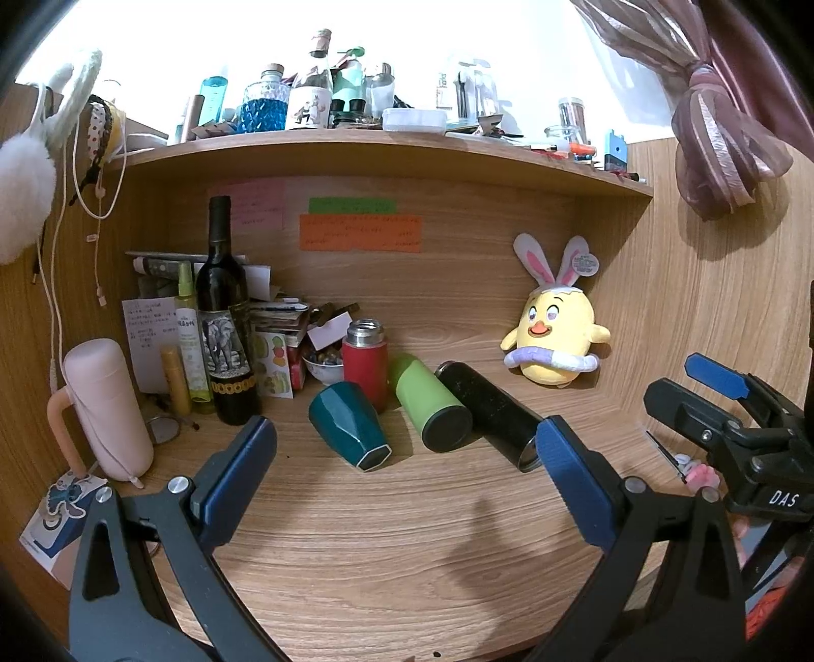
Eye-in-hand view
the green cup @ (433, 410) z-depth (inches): 13.6
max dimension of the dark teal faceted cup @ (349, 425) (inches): 4.2
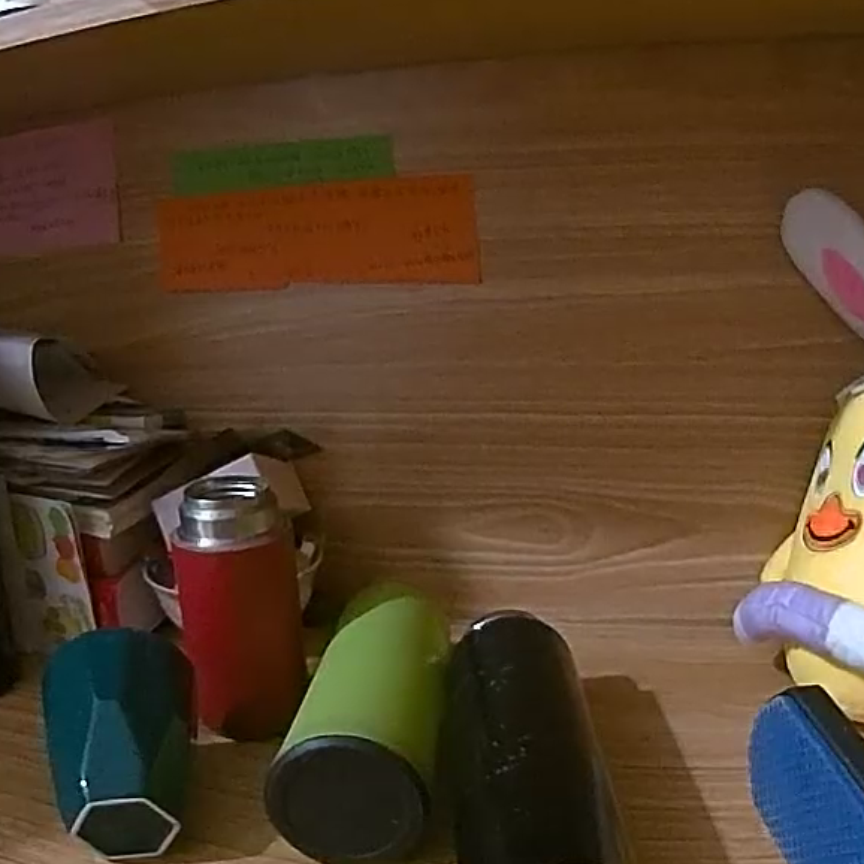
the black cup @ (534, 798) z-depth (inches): 11.7
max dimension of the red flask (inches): 5.4
